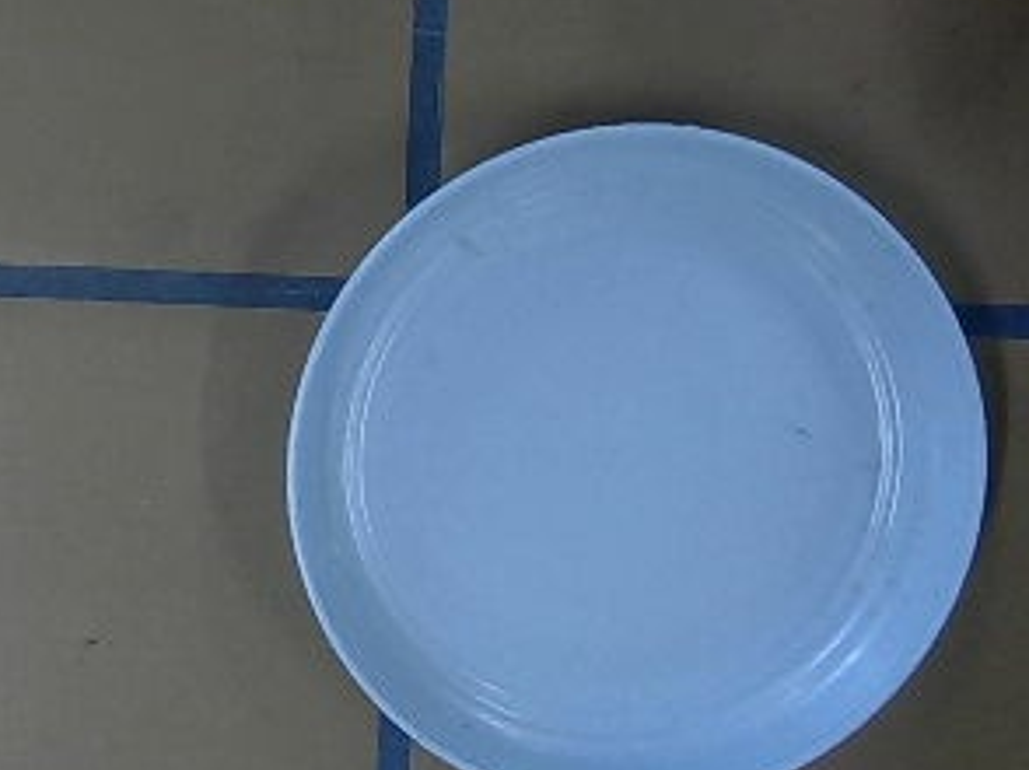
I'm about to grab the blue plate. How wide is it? 20.1 centimeters
